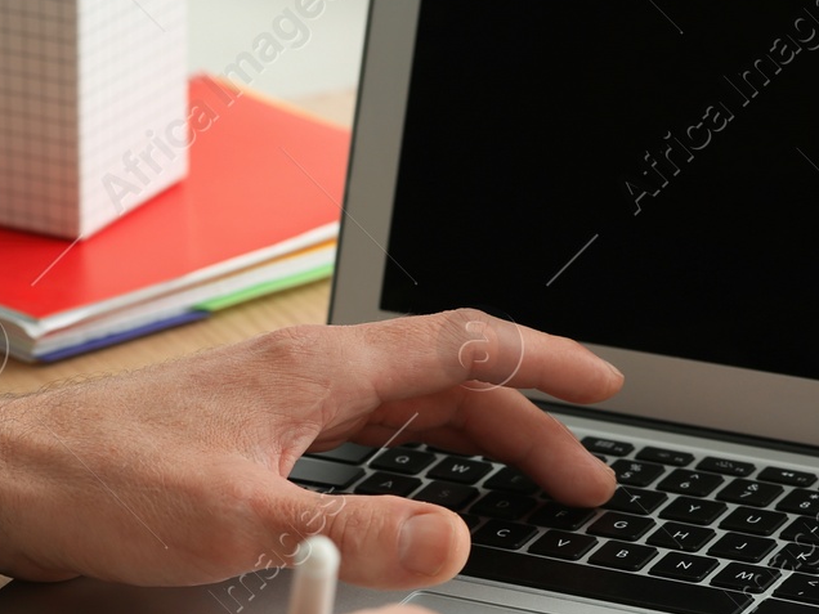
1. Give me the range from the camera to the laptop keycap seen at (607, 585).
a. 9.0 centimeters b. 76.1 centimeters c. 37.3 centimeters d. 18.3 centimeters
b
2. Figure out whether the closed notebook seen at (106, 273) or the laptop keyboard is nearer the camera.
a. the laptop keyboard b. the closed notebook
a
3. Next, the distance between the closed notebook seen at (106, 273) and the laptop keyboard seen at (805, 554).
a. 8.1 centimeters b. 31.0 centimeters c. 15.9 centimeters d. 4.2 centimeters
b
